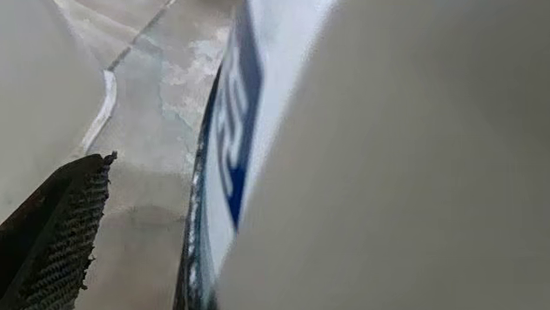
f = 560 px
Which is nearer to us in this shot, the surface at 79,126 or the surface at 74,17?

the surface at 79,126

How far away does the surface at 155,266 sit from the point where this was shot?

27.1 cm

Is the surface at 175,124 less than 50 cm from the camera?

yes

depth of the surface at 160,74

33.8 cm

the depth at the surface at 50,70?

26.5 cm

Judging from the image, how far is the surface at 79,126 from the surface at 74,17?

9.1 cm

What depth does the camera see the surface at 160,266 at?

27.1 cm

